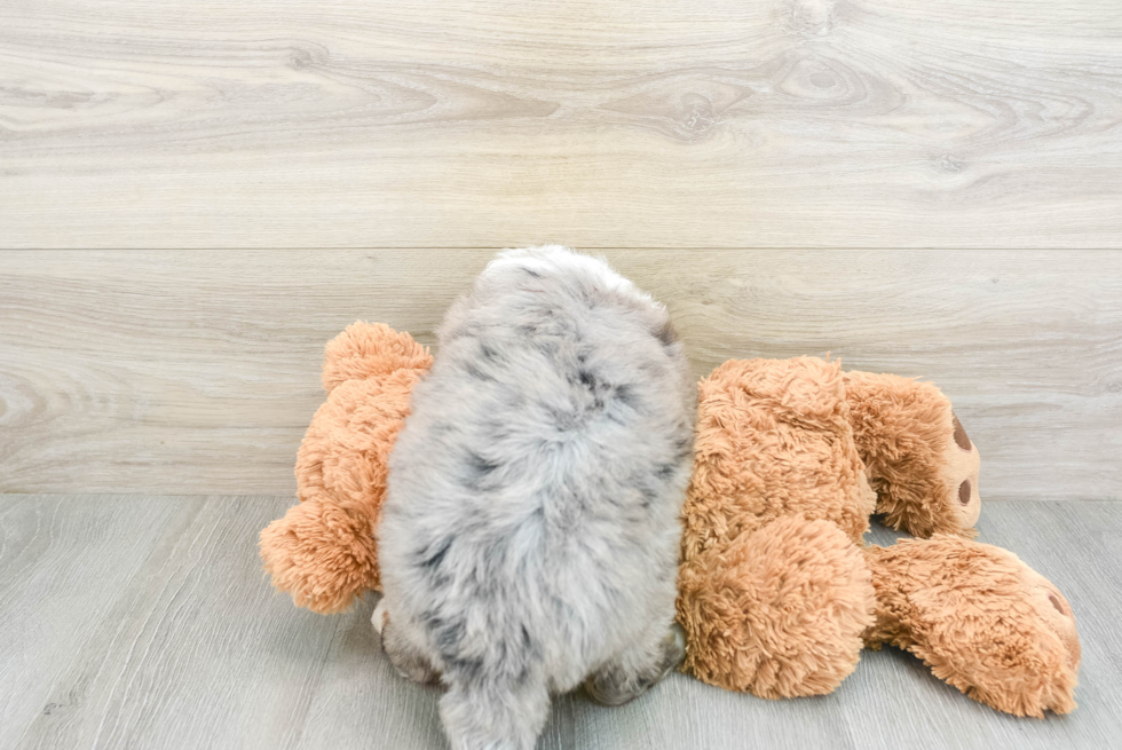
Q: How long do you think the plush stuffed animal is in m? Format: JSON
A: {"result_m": 0.440}
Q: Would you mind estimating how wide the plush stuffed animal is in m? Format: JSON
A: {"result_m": 0.185}
